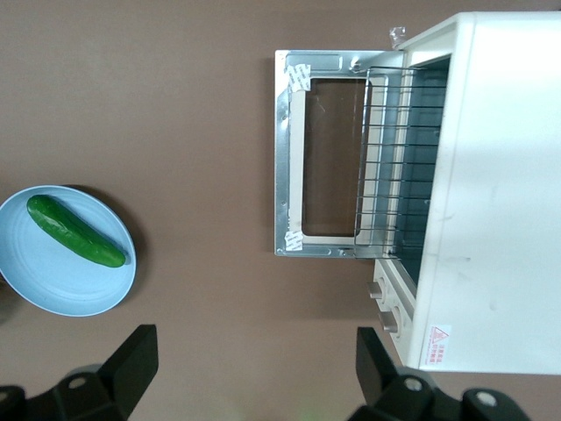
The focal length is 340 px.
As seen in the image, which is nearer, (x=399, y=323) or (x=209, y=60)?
(x=399, y=323)

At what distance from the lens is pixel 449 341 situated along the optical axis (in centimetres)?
35.7

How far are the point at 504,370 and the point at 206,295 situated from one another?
433 mm

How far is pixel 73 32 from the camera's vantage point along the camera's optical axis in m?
0.456

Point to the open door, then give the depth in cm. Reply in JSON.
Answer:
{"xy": [321, 154], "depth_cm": 50.8}

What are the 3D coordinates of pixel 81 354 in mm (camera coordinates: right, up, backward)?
(-374, -266, -618)

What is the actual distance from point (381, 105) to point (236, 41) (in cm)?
21.7

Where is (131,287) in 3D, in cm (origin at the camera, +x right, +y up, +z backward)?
(-24.8, -12.4, -54.4)

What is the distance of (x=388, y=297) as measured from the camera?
1.460ft

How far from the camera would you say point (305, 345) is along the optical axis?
0.611m

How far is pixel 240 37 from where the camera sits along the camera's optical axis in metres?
0.460

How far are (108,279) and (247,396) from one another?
1.122 feet

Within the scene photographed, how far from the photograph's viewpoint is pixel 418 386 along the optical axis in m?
0.092

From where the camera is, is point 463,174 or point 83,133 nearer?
point 463,174

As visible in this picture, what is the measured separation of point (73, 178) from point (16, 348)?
0.359m

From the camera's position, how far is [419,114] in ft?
1.444

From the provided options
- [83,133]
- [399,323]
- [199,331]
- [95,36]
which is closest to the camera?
[399,323]

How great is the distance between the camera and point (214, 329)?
1.970 ft
